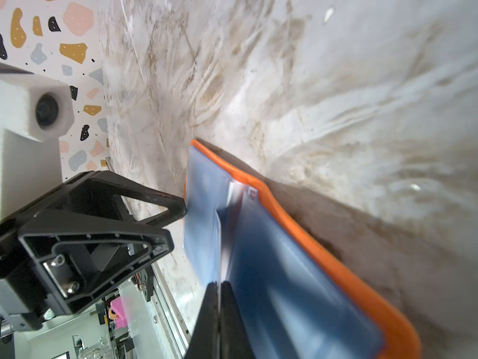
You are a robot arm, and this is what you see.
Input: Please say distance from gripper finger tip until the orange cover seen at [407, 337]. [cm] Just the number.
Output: 6.7
